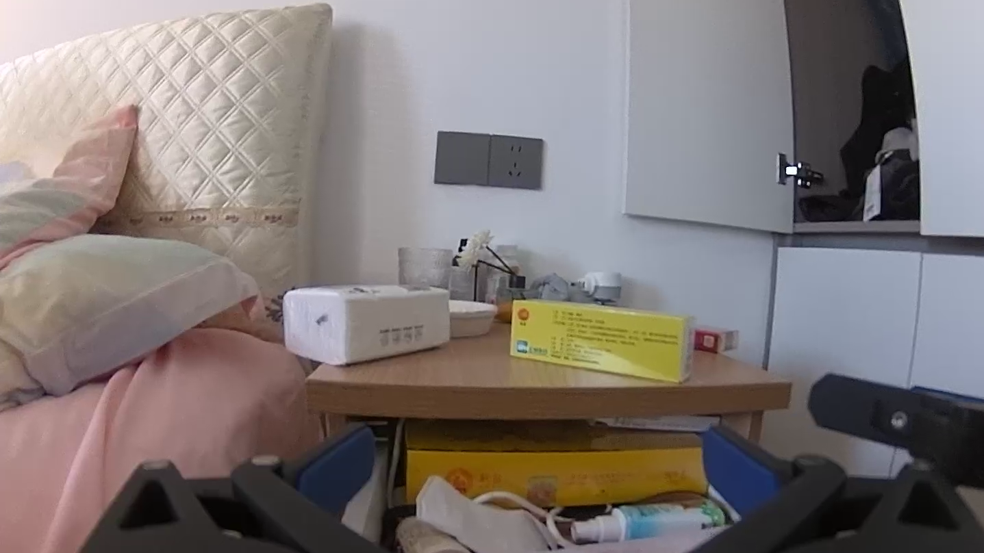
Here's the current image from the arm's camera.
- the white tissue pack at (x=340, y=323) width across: 6.1 centimeters
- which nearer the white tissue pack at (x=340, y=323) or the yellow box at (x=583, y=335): the white tissue pack
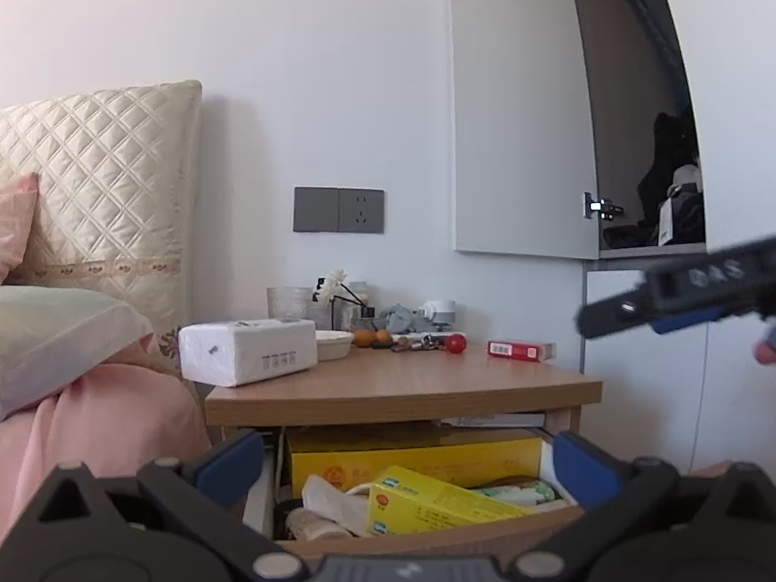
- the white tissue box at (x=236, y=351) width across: 6.1 centimeters
